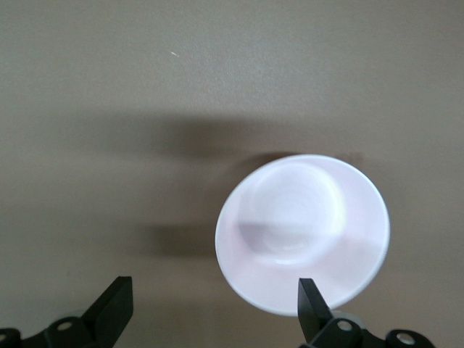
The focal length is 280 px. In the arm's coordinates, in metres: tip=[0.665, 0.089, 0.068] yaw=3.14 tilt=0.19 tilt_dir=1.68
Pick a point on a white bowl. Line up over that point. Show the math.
White bowl: at (307, 217)
Spot straight below the gripper: (218, 242)
Error right in the picture ≈ 0.073 m
Error up in the picture ≈ 0.006 m
Picture right, in the arm's axes = (cos(yaw), sin(yaw)) = (cos(3.14), sin(3.14)) = (-1.000, 0.002)
Picture up, in the arm's axes = (-sin(yaw), cos(yaw)) = (-0.002, -1.000)
Move = error right × picture right + error up × picture up = 0.073 × (-1.000, 0.002) + 0.006 × (-0.002, -1.000) = (-0.073, -0.006) m
Goal = tip + move = (0.665, 0.089) + (-0.073, -0.006) = (0.592, 0.083) m
Length of the move = √((-0.073)² + (-0.006)²) = 0.073 m
Already lined up (within 0.02 m)? 0.073 ≥ 0.02, so no
